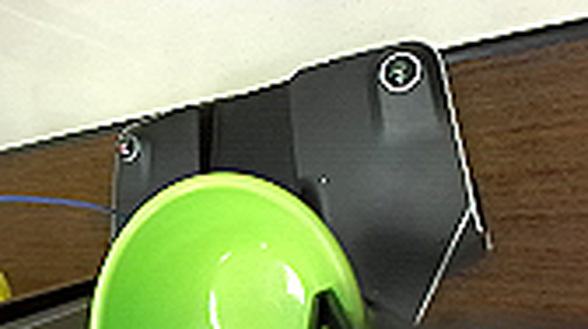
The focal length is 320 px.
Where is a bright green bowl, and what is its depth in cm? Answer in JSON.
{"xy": [229, 264], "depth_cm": 18.9}
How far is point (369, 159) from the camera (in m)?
0.447
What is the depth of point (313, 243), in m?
0.176
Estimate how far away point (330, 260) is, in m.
0.162
